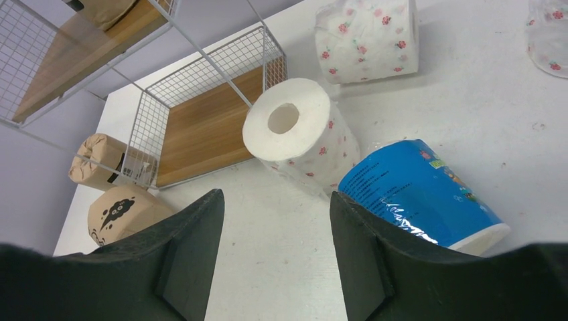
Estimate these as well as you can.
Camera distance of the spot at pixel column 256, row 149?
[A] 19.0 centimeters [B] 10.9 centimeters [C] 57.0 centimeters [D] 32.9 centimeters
[D]
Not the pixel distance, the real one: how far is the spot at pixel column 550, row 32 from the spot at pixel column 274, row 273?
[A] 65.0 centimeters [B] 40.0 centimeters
[B]
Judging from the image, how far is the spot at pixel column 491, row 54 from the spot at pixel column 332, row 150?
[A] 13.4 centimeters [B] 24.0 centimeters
[B]
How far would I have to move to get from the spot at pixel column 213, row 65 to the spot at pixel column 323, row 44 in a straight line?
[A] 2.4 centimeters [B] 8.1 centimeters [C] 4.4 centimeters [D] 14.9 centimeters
[D]
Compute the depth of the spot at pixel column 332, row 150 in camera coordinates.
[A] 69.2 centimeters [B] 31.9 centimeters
[B]
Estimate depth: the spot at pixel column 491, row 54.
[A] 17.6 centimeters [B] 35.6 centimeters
[B]
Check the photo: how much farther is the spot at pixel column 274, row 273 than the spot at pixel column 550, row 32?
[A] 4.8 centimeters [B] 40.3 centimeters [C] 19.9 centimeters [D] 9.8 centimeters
[D]
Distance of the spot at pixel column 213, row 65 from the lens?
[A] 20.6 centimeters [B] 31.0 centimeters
[B]
